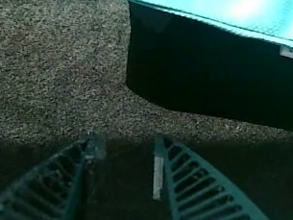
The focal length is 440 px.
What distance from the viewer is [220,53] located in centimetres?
22.1

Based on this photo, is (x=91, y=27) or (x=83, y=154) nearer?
(x=83, y=154)

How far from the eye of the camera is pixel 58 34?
21.3 cm

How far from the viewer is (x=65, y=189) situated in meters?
0.107

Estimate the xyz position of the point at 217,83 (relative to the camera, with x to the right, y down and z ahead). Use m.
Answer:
(0.036, -0.013, 0.222)

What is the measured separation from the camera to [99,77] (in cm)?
21.7

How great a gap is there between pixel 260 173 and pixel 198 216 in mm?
138

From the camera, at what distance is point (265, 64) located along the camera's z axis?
22.3 cm

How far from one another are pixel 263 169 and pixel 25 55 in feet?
0.436

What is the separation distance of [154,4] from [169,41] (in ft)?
0.268

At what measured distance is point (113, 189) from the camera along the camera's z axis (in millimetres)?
223

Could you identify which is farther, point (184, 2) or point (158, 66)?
point (158, 66)

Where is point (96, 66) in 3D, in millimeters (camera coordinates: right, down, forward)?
(-25, -22, 216)

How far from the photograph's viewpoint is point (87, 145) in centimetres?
12.8

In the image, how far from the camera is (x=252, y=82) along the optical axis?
223 millimetres
